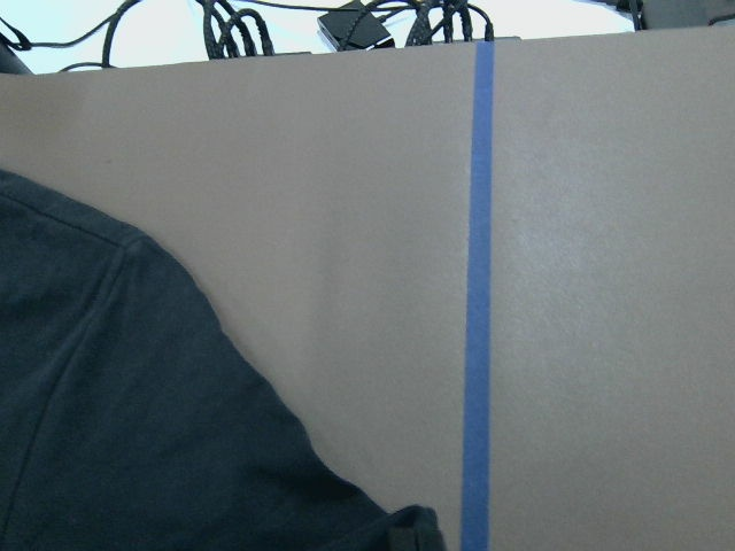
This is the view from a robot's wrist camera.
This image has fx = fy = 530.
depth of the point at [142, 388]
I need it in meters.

I'd estimate 0.239 m.

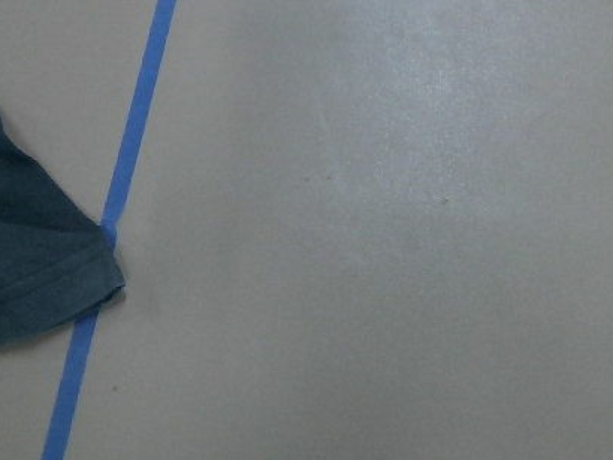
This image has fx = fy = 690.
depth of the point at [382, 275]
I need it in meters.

I'd estimate 0.320 m.

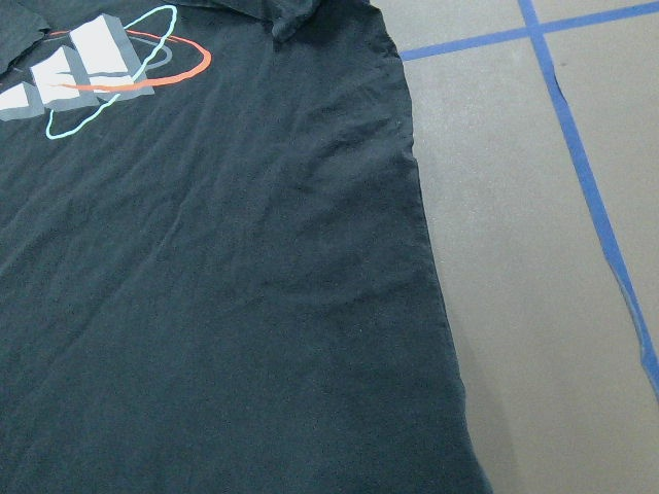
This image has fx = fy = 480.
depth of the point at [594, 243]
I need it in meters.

I'd estimate 0.301 m.

